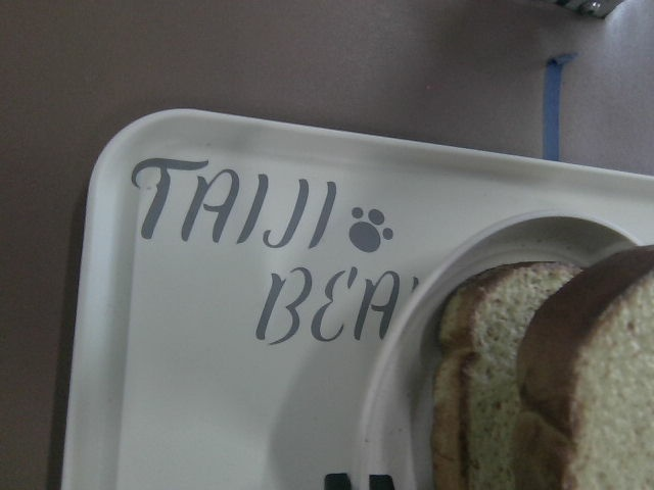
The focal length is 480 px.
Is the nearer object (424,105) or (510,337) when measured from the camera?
(510,337)

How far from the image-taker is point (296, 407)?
0.188 meters

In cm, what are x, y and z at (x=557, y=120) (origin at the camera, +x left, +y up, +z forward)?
(-12.0, 6.6, 24.8)

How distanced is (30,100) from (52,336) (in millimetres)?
86

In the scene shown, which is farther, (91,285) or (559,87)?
(559,87)

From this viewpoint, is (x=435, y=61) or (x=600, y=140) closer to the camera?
(x=435, y=61)

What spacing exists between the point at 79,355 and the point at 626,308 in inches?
6.87

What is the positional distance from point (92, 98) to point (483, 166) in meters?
0.170

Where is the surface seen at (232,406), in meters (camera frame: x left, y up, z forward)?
(0.036, -0.060, 0.181)

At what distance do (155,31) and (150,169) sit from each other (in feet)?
0.188

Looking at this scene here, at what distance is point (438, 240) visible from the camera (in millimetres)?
216

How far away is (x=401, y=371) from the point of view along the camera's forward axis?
177mm

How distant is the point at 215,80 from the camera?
0.637 feet

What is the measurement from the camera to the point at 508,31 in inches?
9.62

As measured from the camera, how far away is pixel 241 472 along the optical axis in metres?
0.179

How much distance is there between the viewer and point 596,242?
22.2 cm

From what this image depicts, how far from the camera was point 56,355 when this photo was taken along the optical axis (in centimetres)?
16.5

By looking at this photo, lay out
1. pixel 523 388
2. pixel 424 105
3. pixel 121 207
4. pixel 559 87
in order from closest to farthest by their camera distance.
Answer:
pixel 523 388 → pixel 121 207 → pixel 424 105 → pixel 559 87

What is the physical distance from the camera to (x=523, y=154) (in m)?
0.238

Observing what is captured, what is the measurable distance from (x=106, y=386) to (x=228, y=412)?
44 mm

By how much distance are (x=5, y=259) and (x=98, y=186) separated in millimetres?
41

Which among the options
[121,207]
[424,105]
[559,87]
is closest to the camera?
[121,207]

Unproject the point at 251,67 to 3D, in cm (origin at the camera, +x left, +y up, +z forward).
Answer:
(3.2, 7.6, 19.9)
